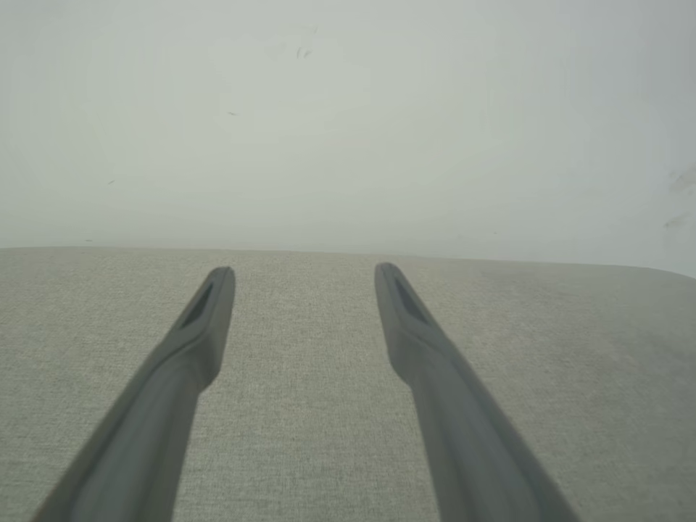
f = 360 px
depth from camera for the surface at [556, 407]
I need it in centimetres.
27.8 cm
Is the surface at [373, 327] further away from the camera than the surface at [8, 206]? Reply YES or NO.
NO
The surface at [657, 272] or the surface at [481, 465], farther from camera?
The surface at [657, 272]
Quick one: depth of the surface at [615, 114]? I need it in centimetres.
62.3 cm
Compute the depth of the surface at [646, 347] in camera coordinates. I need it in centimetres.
36.2 cm
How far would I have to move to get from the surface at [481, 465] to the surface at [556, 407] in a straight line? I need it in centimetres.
27.3 cm
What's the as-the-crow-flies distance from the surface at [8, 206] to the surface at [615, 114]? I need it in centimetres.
108.3 cm
